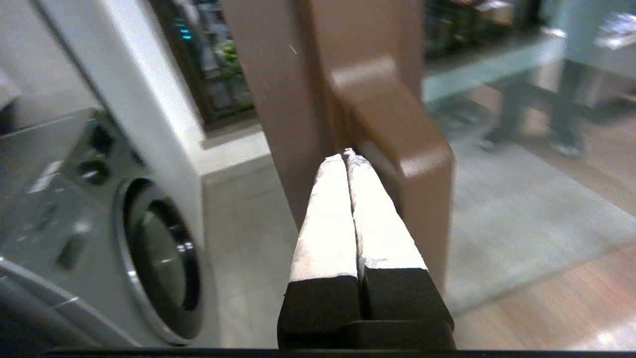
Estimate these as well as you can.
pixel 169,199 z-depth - 134.7 cm
